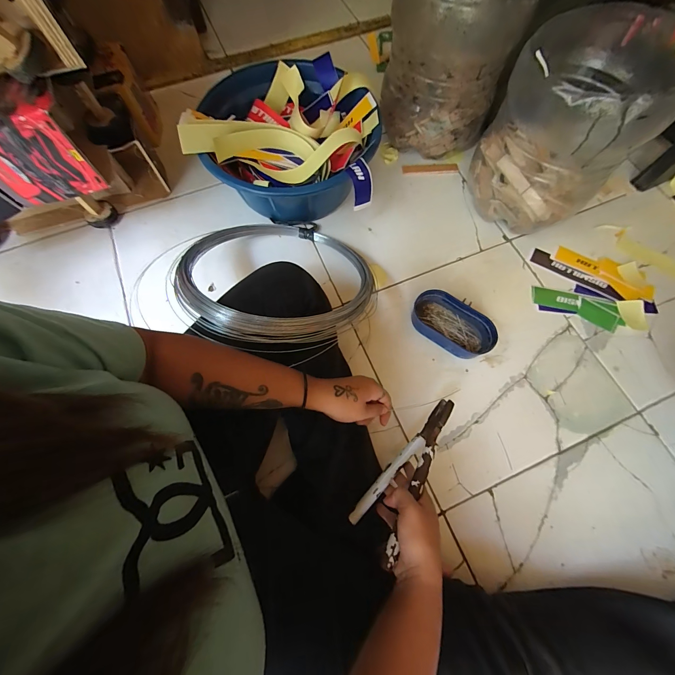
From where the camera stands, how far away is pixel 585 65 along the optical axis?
0.531 meters

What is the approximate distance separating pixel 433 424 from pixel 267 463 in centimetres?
28.1

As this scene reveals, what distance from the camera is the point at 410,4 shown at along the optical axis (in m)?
0.511

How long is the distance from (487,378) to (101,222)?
84.6 centimetres

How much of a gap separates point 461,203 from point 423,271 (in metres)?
0.209

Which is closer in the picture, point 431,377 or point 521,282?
point 431,377

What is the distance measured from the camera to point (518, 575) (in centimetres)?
46.1

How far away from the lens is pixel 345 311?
0.465 m

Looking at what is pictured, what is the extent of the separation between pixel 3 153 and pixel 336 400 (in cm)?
59.1

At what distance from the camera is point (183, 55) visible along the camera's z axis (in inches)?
30.05

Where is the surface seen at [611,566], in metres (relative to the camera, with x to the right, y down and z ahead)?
(0.409, 0.342, 0.460)

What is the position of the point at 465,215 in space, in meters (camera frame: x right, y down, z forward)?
(0.291, -0.277, 0.691)

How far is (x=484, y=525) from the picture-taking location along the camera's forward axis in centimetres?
48.7

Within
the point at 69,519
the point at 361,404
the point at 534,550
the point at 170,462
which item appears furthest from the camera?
the point at 534,550

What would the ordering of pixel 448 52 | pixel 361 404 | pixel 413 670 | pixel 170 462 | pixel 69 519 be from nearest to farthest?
pixel 69 519
pixel 170 462
pixel 413 670
pixel 361 404
pixel 448 52

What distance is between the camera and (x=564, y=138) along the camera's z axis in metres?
0.503

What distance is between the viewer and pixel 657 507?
1.624ft

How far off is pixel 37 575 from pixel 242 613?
119 mm

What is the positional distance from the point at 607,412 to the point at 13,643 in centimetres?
74.2

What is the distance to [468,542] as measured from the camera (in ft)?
1.571

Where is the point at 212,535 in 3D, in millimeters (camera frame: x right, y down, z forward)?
(-87, 137, 212)

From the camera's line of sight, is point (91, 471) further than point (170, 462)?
No
